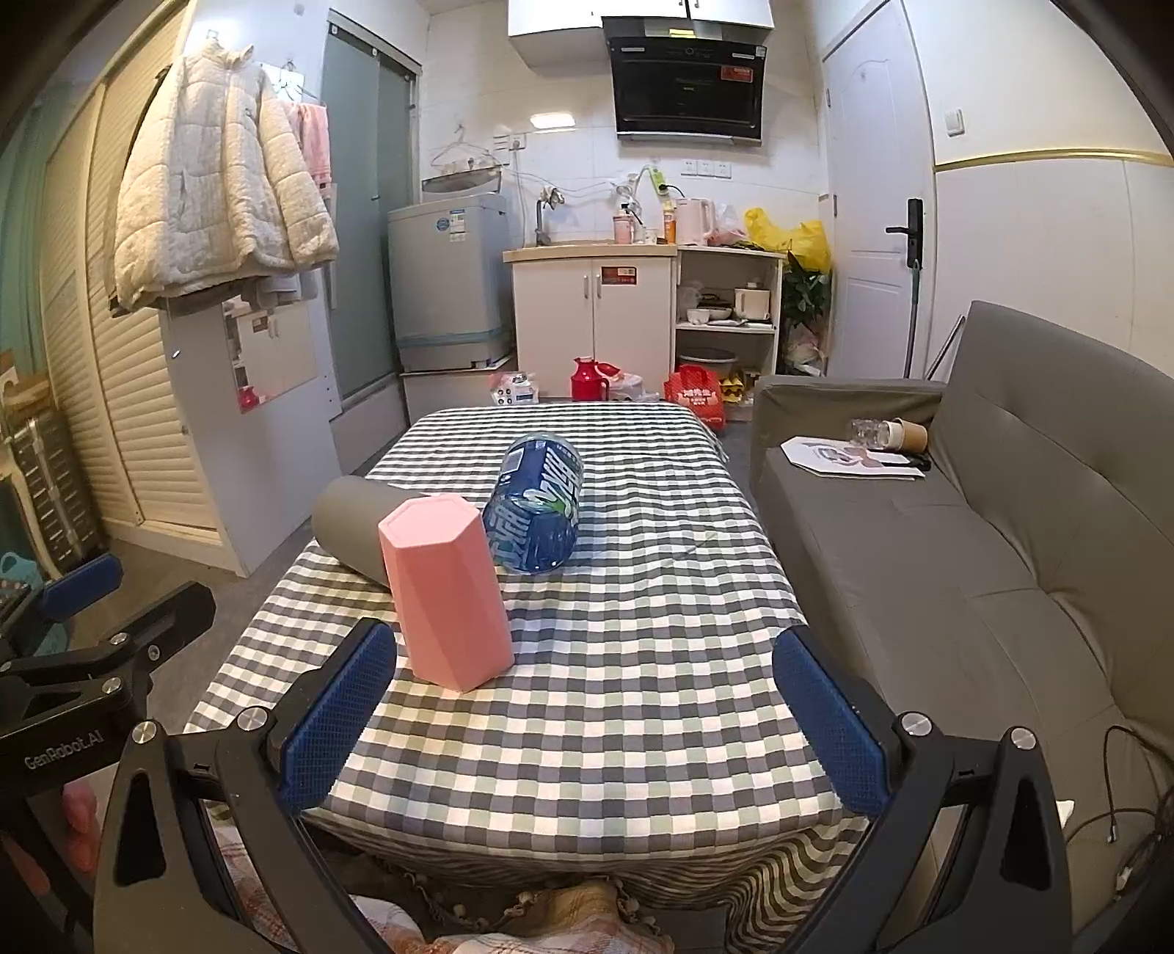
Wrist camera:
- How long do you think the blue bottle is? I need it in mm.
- About 109 millimetres
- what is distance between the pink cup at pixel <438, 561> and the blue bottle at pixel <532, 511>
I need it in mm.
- About 100 millimetres
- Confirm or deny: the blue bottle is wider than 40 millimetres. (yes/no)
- Yes
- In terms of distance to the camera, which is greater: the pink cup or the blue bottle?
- The blue bottle
